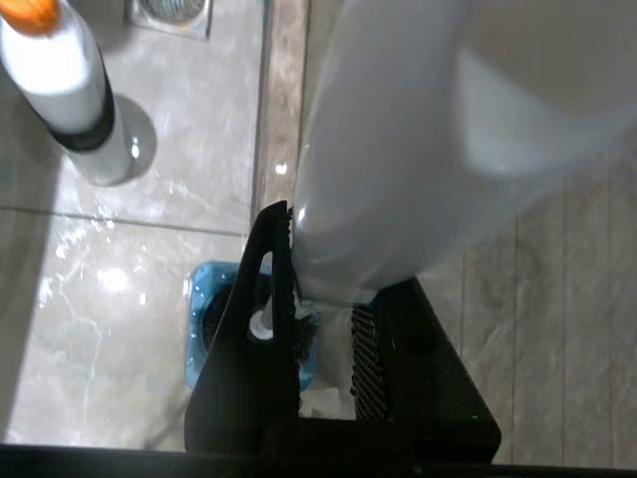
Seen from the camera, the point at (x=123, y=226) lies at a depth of 466 mm.
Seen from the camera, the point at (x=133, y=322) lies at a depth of 459 mm.
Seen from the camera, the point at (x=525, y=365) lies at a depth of 599 mm.
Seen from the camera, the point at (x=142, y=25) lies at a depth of 499 mm.
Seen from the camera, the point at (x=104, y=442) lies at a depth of 433 mm.
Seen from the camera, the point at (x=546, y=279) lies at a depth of 625 mm.
